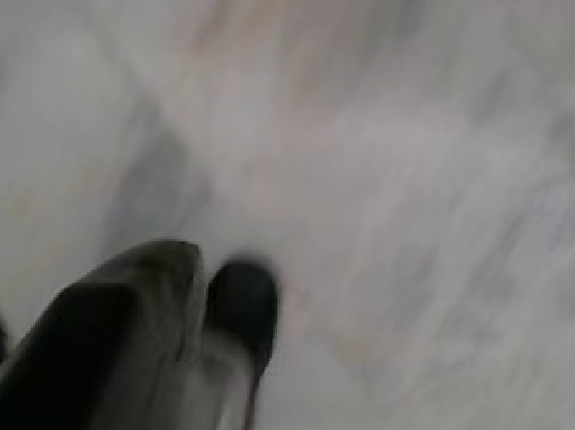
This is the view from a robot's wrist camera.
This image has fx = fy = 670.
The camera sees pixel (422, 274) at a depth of 25.7 in.
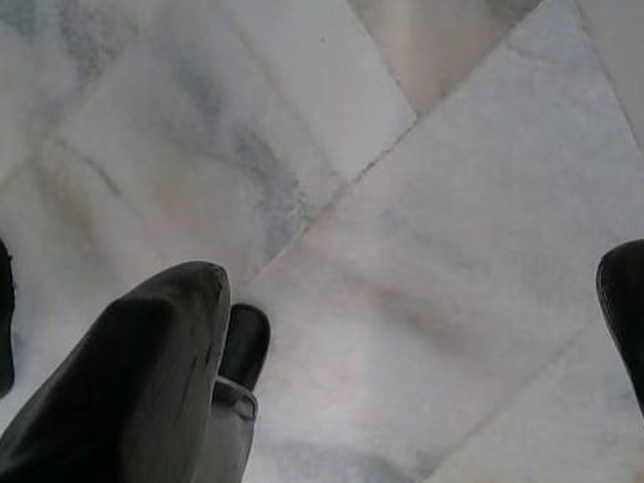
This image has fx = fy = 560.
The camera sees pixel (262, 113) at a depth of 25.1 in.
